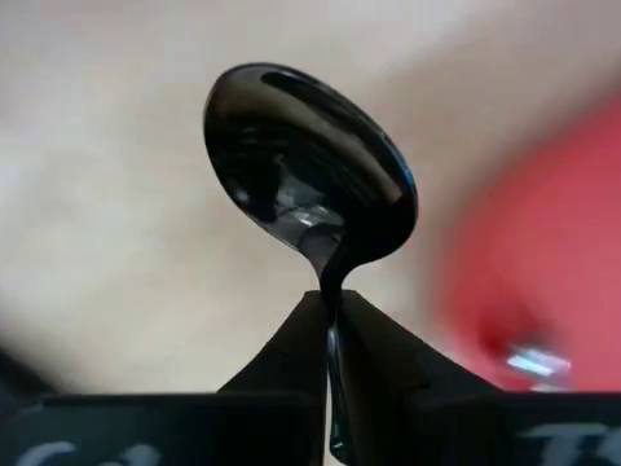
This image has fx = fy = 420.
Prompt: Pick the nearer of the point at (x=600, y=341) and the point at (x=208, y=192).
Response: point at (x=208, y=192)

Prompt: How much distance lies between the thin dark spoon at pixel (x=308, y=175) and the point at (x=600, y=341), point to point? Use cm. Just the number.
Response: 20

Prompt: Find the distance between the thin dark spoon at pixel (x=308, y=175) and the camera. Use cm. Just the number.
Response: 10

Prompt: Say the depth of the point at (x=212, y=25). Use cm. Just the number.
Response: 13

